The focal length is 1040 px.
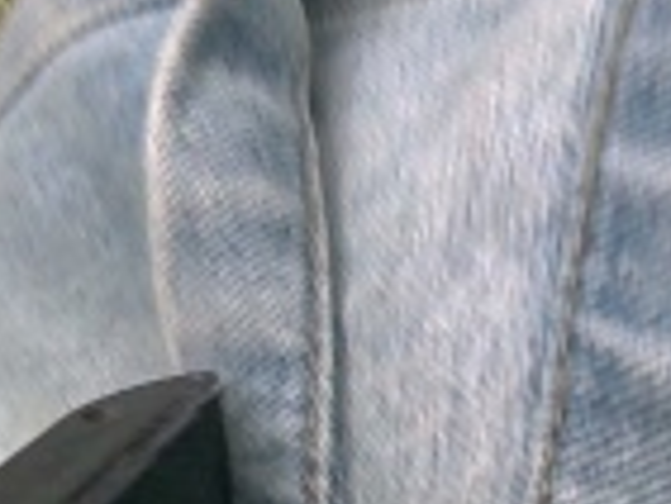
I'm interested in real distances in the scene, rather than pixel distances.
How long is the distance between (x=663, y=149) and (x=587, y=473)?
0.03 meters

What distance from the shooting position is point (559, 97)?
0.299 ft

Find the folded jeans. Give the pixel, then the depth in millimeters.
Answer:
(592, 373), 82 millimeters

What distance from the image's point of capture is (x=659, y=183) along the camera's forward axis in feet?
0.27

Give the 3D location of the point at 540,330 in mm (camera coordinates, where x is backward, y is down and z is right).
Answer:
(-86, 6, 17)

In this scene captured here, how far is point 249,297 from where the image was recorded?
10.9 centimetres

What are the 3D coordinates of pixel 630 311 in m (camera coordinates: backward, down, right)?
(-0.081, 0.005, 0.024)

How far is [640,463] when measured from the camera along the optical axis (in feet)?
0.26

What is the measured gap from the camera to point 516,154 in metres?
0.09

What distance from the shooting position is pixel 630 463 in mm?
78

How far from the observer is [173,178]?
115 mm

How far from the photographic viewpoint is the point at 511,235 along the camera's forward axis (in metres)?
0.09

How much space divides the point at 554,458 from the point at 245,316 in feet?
0.13
